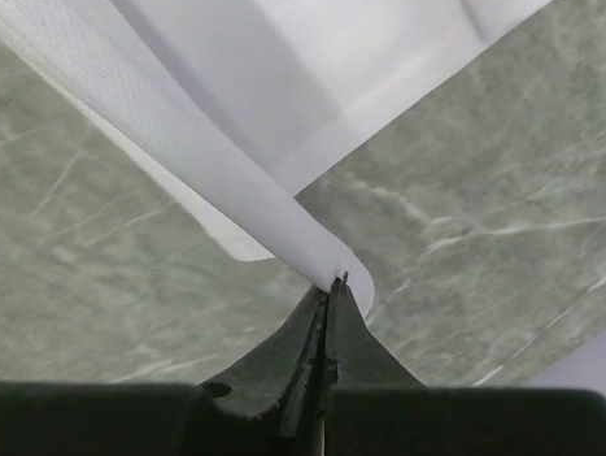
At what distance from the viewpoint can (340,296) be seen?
129 millimetres

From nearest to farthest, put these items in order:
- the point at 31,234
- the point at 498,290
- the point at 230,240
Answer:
the point at 31,234
the point at 230,240
the point at 498,290

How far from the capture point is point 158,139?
139mm

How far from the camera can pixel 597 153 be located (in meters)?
0.259

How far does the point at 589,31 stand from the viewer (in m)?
0.216

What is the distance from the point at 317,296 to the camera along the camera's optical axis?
13.0 cm

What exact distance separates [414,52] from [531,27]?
0.178 ft

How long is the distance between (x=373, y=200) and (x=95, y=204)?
11.9cm

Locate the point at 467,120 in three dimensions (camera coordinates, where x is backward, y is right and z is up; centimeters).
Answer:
(-22.7, 7.5, 4.9)

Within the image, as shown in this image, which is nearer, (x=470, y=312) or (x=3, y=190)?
(x=3, y=190)

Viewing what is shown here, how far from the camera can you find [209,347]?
0.267m

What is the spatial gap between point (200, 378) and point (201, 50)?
17.4cm

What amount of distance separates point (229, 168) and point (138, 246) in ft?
0.318

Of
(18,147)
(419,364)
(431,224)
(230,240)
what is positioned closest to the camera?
(18,147)

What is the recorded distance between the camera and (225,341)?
0.879ft

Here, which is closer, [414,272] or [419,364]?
[414,272]

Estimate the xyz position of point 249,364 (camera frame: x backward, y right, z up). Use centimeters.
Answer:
(-8.8, -0.9, -2.3)

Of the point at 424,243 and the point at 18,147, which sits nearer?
the point at 18,147

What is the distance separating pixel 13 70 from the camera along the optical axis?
0.174 meters

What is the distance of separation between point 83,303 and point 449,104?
0.603ft

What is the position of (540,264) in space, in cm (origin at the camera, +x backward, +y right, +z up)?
(-29.8, 14.4, -2.2)

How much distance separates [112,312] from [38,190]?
0.221 feet

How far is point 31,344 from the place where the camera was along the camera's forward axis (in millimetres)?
239
